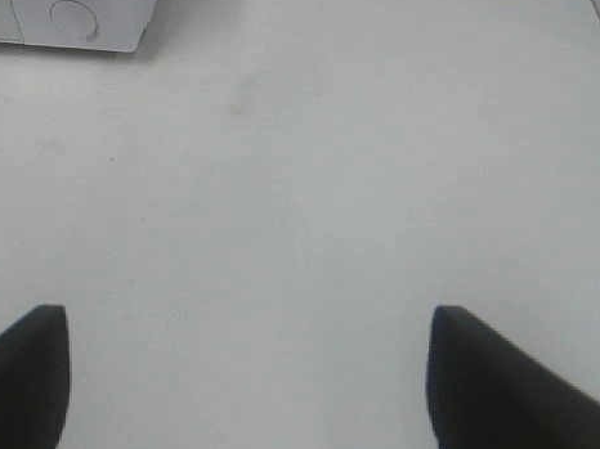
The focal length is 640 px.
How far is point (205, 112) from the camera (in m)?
0.50
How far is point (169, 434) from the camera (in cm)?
34.0
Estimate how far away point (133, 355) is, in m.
0.37
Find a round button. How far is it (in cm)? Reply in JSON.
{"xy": [72, 17], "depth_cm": 49.7}
